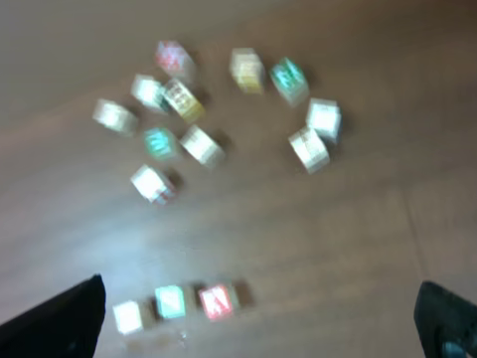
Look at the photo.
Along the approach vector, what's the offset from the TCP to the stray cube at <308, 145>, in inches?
about 10.9 inches
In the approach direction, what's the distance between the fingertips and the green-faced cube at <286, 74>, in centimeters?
about 33.7 centimeters
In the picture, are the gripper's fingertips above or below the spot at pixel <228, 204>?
below
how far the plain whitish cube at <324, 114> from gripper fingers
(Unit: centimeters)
about 30.3 centimeters
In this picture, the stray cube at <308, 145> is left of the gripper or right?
right
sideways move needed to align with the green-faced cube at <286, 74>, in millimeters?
30 millimeters to the right
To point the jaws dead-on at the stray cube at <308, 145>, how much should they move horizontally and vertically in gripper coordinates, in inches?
2.1 inches to the right / 1.9 inches down
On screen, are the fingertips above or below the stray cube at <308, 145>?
below
